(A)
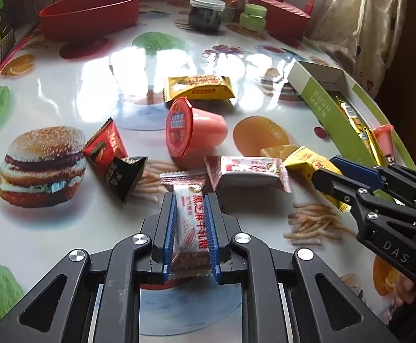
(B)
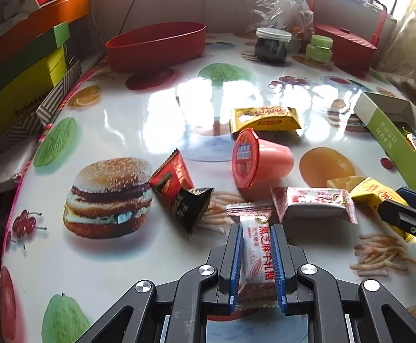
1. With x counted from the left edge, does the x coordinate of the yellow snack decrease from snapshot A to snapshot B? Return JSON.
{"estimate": "no"}
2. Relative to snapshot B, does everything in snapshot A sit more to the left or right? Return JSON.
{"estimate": "left"}
